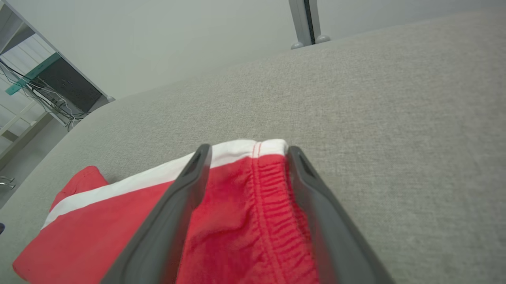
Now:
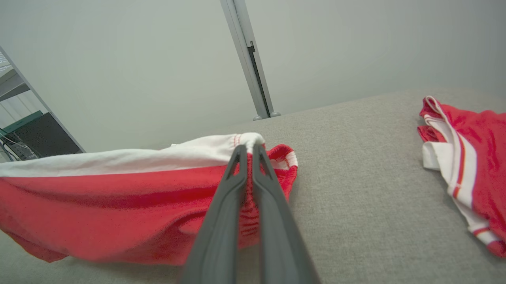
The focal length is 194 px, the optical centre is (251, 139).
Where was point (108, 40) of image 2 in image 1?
out of view
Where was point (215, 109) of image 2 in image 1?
[241, 35]
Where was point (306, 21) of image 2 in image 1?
out of view
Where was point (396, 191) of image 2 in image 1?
out of view
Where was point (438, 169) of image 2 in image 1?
out of view
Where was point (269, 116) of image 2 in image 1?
[313, 41]
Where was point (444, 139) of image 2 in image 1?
out of view
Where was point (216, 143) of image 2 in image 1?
moved
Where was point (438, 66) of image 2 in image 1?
out of view
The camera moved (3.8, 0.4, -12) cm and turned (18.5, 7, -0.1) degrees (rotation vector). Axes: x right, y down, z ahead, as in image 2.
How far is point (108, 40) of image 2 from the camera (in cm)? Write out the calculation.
In image 1: out of view, so can't triangulate
Depth by eye ≈ 65.8 cm
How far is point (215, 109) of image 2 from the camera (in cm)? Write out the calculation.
In image 1: (241, 35)
Lens distortion: small
With the camera's turn undone = (241, 35) rotated by (-18.5, -7, 0.1) degrees = (219, 105)
Disparity in x = 219 - 215 = 4 px, too small to triangulate
Depth by eye ≈ 74.7 cm
